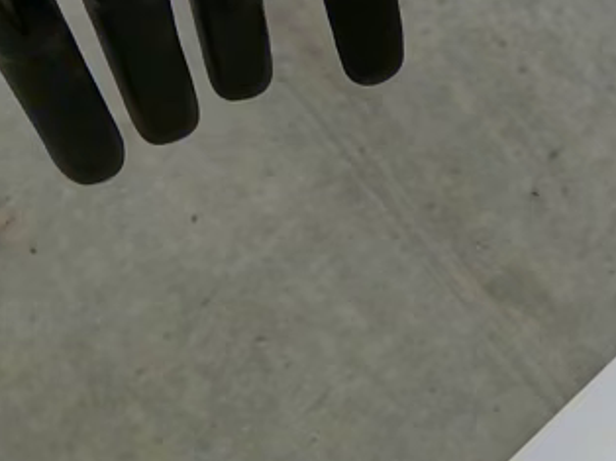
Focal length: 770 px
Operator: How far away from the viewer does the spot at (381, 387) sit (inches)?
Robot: 24.4 inches
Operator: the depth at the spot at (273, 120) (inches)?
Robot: 25.0 inches
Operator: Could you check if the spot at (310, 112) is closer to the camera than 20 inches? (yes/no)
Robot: No
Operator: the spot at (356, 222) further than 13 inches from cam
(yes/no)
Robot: Yes
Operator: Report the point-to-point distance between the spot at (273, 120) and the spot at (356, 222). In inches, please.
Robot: 4.2 inches
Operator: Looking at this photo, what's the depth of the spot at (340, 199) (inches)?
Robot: 25.0 inches
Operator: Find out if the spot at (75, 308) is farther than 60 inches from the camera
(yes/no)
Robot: No
